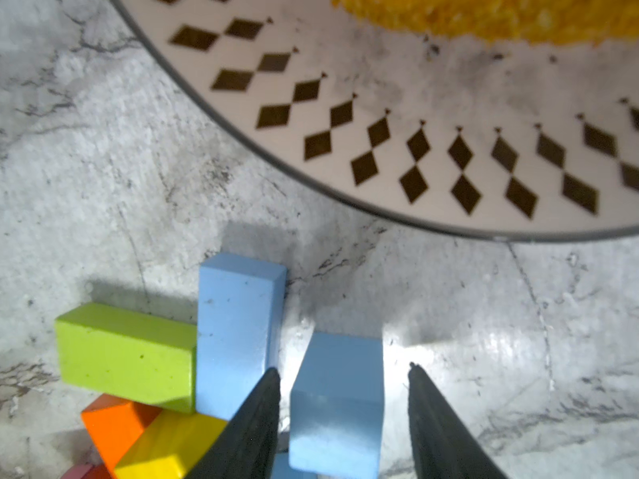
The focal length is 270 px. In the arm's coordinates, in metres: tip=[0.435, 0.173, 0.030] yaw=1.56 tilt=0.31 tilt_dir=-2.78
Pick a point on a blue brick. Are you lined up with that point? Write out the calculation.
Blue brick: pixel (337, 393)
Going straight down, the gripper lands at: (346, 385)
Error right in the picture: about -0.002 m
Error up in the picture: about 0.005 m (as if seen from straight overhead; perspective puts the point's pixel below the landing spot)
Picture right, in the arm's axes = (cos(yaw), sin(yaw)) = (cos(1.56), sin(1.56)) = (0.011, 1.000)
Picture up, in the arm's axes = (-sin(yaw), cos(yaw)) = (-1.000, 0.011)
Move = error right * picture right + error up * picture up = -0.002 * (0.011, 1.000) + 0.005 * (-1.000, 0.011) = (-0.005, -0.002) m
Goal = tip + move = (0.435, 0.173) + (-0.005, -0.002) = (0.430, 0.171) m
Distance to move = sqrt((-0.005)^2 + (-0.002)^2) = 0.005 m
Lined up (within 0.02 m)? 0.005 < 0.02, so yes
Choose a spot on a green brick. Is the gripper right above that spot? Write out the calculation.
Green brick: pixel (127, 353)
Going straight down, the gripper lands at: (346, 385)
Error right in the picture: about -0.089 m
Error up in the picture: about 0.002 m
Picture right, in the arm's axes = (cos(yaw), sin(yaw)) = (cos(1.56), sin(1.56)) = (0.011, 1.000)
Picture up, in the arm's axes = (-sin(yaw), cos(yaw)) = (-1.000, 0.011)
Move = error right * picture right + error up * picture up = -0.089 * (0.011, 1.000) + 0.002 * (-1.000, 0.011) = (-0.003, -0.089) m
Goal = tip + move = (0.435, 0.173) + (-0.003, -0.089) = (0.432, 0.084) m
Distance to move = sqrt((-0.003)^2 + (-0.089)^2) = 0.089 m
Lined up (within 0.02 m)? 0.089 >= 0.02, so no
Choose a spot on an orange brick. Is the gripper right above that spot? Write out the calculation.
Orange brick: pixel (116, 420)
Going straight down, the gripper lands at: (346, 385)
Error right in the picture: about -0.101 m
Error up in the picture: about -0.030 m
Picture right, in the arm's axes = (cos(yaw), sin(yaw)) = (cos(1.56), sin(1.56)) = (0.011, 1.000)
Picture up, in the arm's axes = (-sin(yaw), cos(yaw)) = (-1.000, 0.011)
Move = error right * picture right + error up * picture up = -0.101 * (0.011, 1.000) + (-0.030) * (-1.000, 0.011) = (0.029, -0.101) m
Goal = tip + move = (0.435, 0.173) + (0.029, -0.101) = (0.464, 0.072) m
Distance to move = sqrt(0.029^2 + (-0.101)^2) = 0.105 m
Lined up (within 0.02 m)? 0.105 >= 0.02, so no
